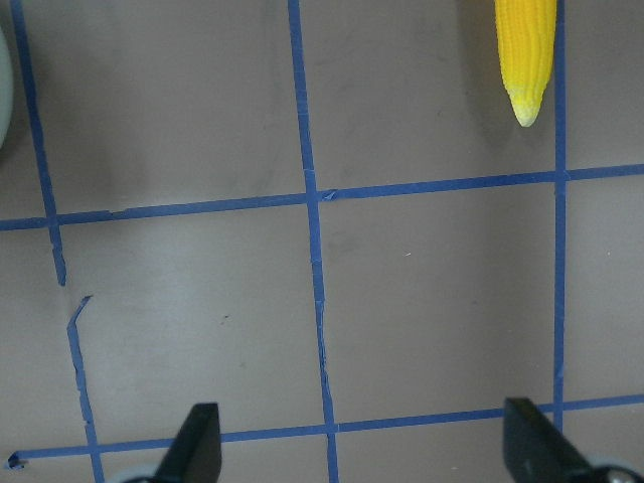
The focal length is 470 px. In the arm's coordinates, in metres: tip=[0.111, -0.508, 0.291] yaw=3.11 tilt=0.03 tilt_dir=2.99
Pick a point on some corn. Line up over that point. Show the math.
Corn: pixel (524, 20)
Going straight down, the gripper lands at: (330, 270)
Gap right in the image ≈ 0.161 m
Gap up in the image ≈ 0.211 m
Image right, in the arm's axes = (cos(yaw), sin(yaw)) = (cos(3.11), sin(3.11)) = (-1.000, 0.032)
Image up, in the arm's axes = (-sin(yaw), cos(yaw)) = (-0.032, -1.000)
Move = gap right × image right + gap up × image up = 0.161 × (-1.000, 0.032) + 0.211 × (-0.032, -1.000) = (-0.168, -0.206) m
New position = tip + move = (0.111, -0.508) + (-0.168, -0.206) = (-0.057, -0.714) m
Length of the move = √((-0.168)² + (-0.206)²) = 0.266 m
Lined up to begin with (within 0.02 m)? 0.266 ≥ 0.02, so no
